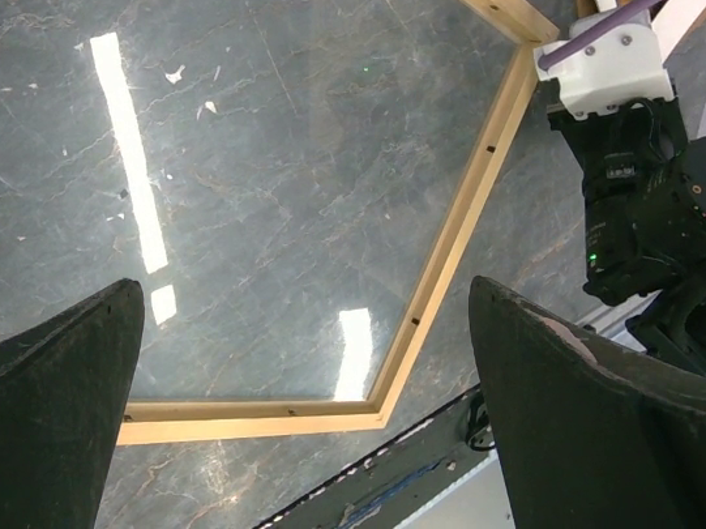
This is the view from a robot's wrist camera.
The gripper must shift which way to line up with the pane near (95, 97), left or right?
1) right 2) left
2

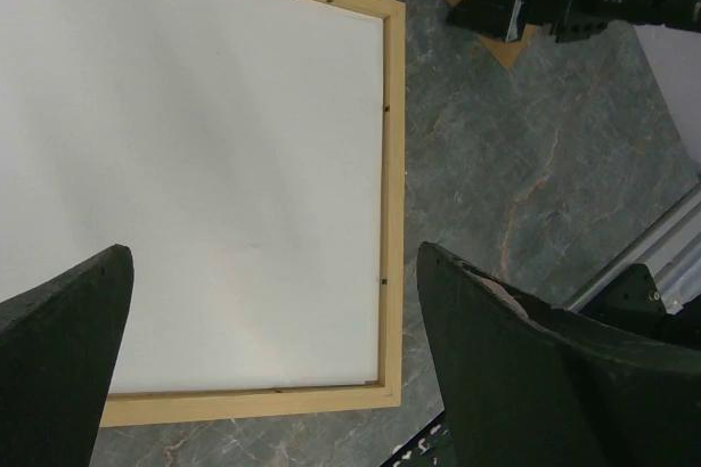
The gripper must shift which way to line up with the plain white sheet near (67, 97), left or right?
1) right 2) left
2

